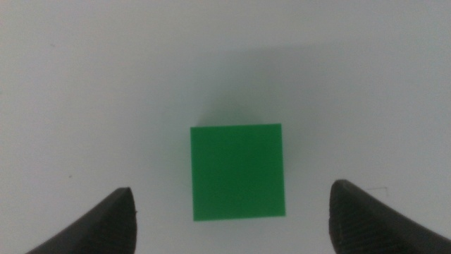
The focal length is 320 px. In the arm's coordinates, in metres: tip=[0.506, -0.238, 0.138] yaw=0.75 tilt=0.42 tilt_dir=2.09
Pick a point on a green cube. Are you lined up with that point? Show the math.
Green cube: at (237, 161)
Spot straight below the gripper: (224, 190)
Gap right in the picture ≈ 0.007 m
Gap up in the picture ≈ 0.014 m
Picture right, in the arm's axes = (cos(yaw), sin(yaw)) = (cos(0.75), sin(0.75)) = (0.732, 0.682)
Picture up, in the arm's axes = (-sin(yaw), cos(yaw)) = (-0.682, 0.732)
Move = gap right * picture right + gap up * picture up = 0.007 * (0.732, 0.682) + 0.014 * (-0.682, 0.732) = (-0.004, 0.015) m
Target = tip + move = (0.506, -0.238) + (-0.004, 0.015) = (0.502, -0.223) m
Distance to move = sqrt((-0.004)^2 + 0.015^2) = 0.016 m
Lined up (within 0.02 m)? 0.016 < 0.02, so yes
